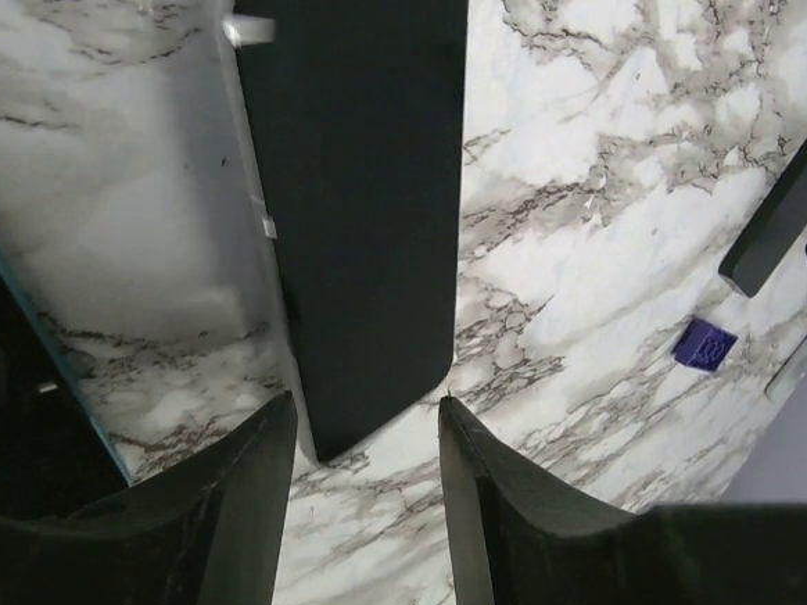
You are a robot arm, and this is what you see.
How far should I advance the hand so its fingertips are level with the purple brick?
a. 3.9cm
b. 7.7cm
c. 15.0cm
c
Is the purple brick further left than the gripper is?
a. Yes
b. No
b
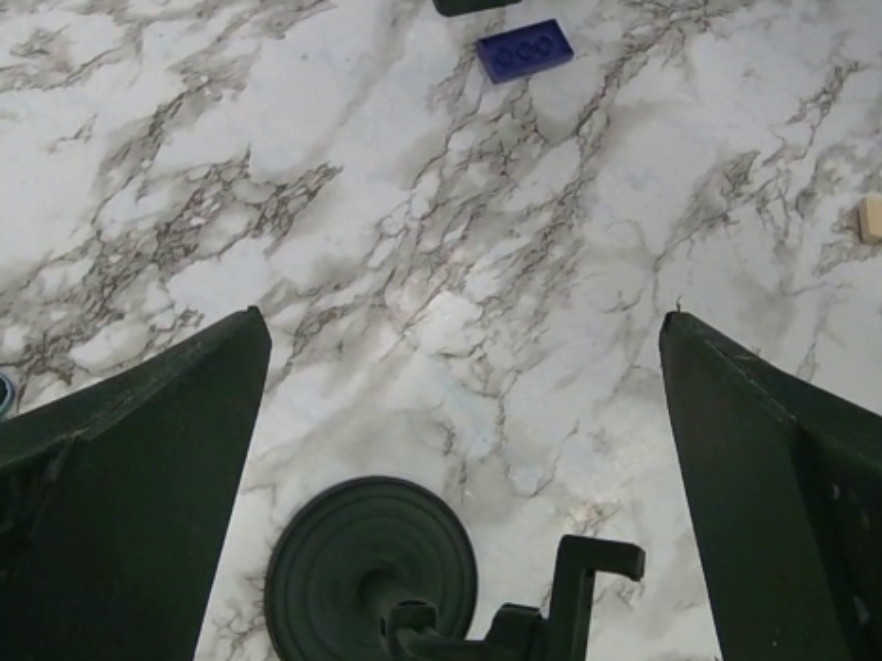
How far should I advance the hand so its fingertips are level with the stand at (x=373, y=565)?
a. 3.5cm
b. 1.8cm
a
Is the stand at (x=373, y=565) further left than the gripper is?
a. No
b. Yes
b
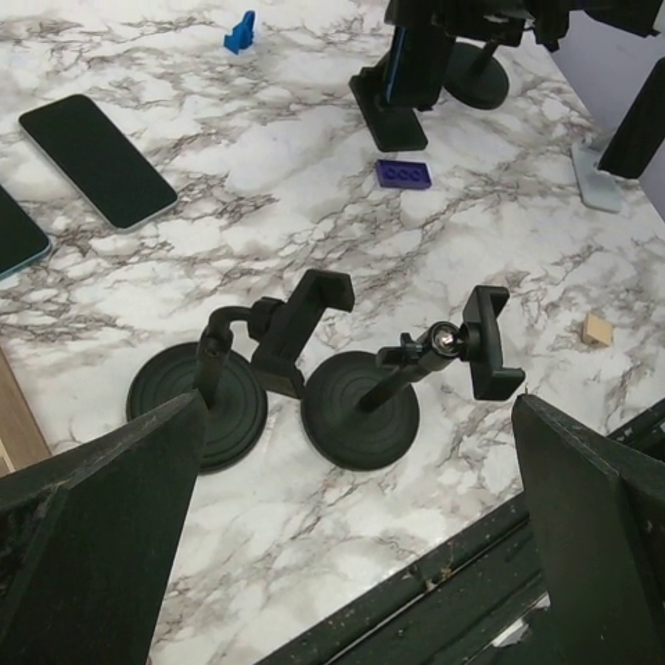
How far should I advance the hand so its fingertips are level with the stand at (x=360, y=402)?
a. 8.7cm
b. 18.8cm
c. 4.1cm
d. 40.5cm
b
